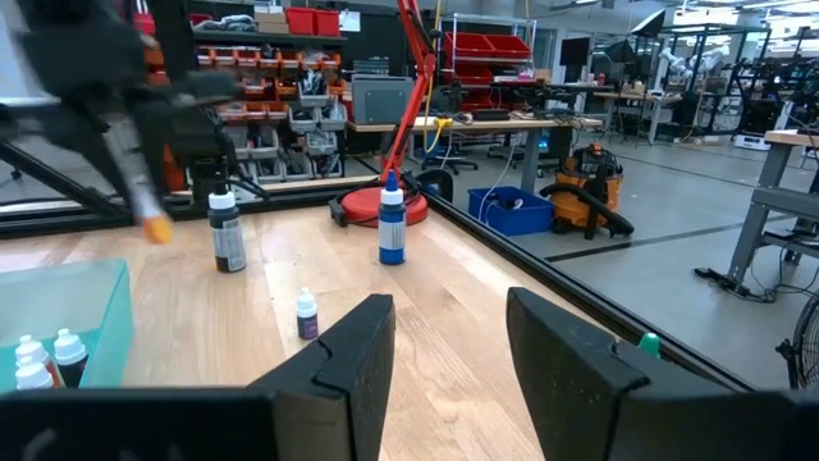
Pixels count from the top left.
**Is the green cap seen at (653, 338) found on the right side of the jaws from the camera's view?
A: Yes
B: No**
A: Yes

**Compute the left/right, up/down and forward/back components of the move to the round cap seen at (30, 350), in the hand frame.
A: left: 0.22 metres, down: 0.09 metres, forward: 0.10 metres
B: left: 0.22 metres, up: 0.09 metres, forward: 0.10 metres
C: right: 0.22 metres, up: 0.09 metres, forward: 0.10 metres
D: right: 0.22 metres, down: 0.09 metres, forward: 0.10 metres**
A: left: 0.22 metres, down: 0.09 metres, forward: 0.10 metres

**Would a 0.1 metres advance of the TCP along its approach vector fall short of the green cap seen at (653, 338)?
A: Yes
B: No**
B: No

**Sideways and up-down adjustment to point the claw at the white cap seen at (69, 347)?
A: right: 0.27 metres, down: 0.13 metres
B: right: 0.27 metres, up: 0.13 metres
C: left: 0.27 metres, down: 0.13 metres
D: left: 0.27 metres, up: 0.13 metres**
C: left: 0.27 metres, down: 0.13 metres

**Relative to where the hand is now, is the small bottle seen at (393, 209) left or right?
A: left
B: right**
A: left

**Forward distance along the gripper's pointing direction, fingertips to the white cap seen at (69, 347)?
A: 0.27 metres
B: 0.16 metres**
B: 0.16 metres

